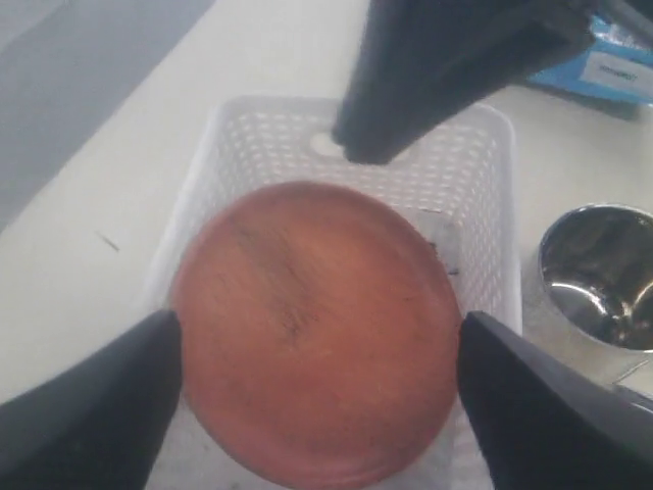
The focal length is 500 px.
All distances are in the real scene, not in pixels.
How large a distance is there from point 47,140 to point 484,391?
669 millimetres

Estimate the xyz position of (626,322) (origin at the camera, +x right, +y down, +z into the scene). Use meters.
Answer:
(0.145, 0.048, 0.243)

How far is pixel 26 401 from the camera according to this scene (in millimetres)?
75

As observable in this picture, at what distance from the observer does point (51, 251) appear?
324mm

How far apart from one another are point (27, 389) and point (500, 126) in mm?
304

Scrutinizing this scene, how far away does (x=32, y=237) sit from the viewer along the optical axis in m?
0.330

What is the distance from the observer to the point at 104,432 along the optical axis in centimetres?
8.1

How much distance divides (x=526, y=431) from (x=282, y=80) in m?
0.345

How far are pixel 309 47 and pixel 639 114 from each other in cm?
24.5

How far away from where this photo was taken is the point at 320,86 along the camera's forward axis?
15.19 inches

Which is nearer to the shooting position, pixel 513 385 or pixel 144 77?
pixel 513 385

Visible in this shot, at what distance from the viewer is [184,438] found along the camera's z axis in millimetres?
255

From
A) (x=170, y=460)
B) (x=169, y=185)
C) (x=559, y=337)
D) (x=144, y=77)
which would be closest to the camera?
(x=559, y=337)

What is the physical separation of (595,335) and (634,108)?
7.11 inches

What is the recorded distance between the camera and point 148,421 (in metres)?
0.100

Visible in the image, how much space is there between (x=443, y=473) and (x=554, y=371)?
17.4cm

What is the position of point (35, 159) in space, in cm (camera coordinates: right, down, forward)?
(-36.1, -7.8, 63.4)

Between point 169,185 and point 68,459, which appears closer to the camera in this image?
point 68,459

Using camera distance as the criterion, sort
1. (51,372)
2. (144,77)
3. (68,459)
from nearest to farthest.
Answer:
(68,459) → (51,372) → (144,77)

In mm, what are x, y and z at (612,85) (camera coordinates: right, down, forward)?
(187, -89, 329)

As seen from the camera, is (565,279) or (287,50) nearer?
(565,279)

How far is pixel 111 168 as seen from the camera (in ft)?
1.170

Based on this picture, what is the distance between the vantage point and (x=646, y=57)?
12.25 inches
